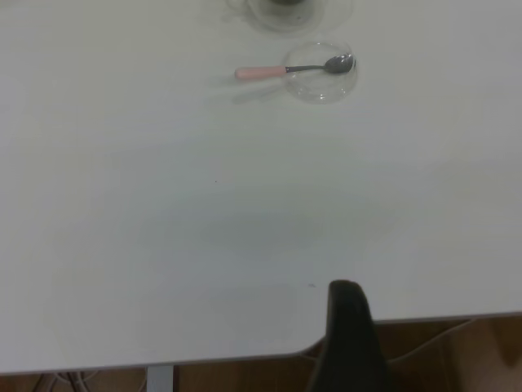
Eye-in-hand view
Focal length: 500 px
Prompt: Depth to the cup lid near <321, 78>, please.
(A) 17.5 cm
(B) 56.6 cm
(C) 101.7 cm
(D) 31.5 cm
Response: (B) 56.6 cm

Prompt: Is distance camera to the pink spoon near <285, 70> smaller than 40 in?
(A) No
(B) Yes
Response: (B) Yes

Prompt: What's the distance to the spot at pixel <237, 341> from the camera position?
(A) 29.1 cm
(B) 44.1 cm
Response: (B) 44.1 cm

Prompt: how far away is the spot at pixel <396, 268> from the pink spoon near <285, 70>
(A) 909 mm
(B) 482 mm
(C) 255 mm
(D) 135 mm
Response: (C) 255 mm

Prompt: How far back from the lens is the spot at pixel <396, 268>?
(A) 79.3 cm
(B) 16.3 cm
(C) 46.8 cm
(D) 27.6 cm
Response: (C) 46.8 cm

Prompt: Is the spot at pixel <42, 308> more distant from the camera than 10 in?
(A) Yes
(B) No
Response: (A) Yes

